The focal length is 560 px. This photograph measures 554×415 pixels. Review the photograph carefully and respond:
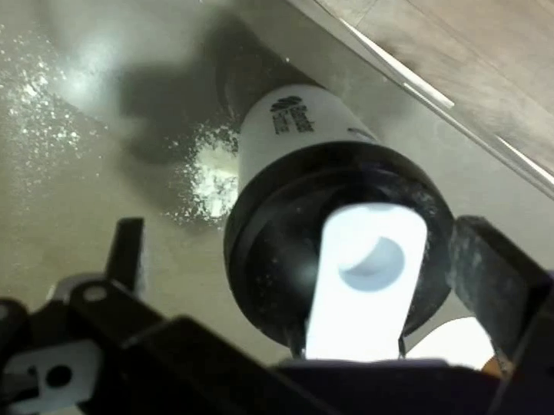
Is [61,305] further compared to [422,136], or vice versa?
[422,136]

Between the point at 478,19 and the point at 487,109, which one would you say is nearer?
the point at 478,19

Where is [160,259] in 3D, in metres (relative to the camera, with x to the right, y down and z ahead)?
(-0.082, 0.037, 0.391)

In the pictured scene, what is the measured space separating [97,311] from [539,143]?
1.54 meters

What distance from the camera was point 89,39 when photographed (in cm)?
31.1

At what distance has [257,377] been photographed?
8.6 centimetres

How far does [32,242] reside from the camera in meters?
0.37

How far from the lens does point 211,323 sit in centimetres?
42.3

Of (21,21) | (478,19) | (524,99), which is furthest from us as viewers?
(524,99)

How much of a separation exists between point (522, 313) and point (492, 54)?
134.2 cm

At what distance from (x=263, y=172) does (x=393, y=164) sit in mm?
51

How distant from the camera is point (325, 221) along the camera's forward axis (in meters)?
0.20

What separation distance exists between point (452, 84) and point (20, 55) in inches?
47.95

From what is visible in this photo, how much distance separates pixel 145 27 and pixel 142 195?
11.0 centimetres

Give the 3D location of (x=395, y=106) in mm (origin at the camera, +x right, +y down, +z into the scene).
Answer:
(71, -62, 355)

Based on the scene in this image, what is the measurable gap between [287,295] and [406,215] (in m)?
0.06

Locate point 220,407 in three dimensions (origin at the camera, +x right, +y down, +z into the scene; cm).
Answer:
(-0.8, 2.8, 8.0)

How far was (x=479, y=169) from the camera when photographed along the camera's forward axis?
38.4 centimetres

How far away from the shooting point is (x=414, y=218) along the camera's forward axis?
197mm

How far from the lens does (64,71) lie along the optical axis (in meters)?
0.32

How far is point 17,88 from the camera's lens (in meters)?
0.32

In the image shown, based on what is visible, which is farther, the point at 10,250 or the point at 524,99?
the point at 524,99

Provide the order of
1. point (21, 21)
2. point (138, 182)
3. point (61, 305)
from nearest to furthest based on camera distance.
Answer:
point (61, 305) < point (21, 21) < point (138, 182)
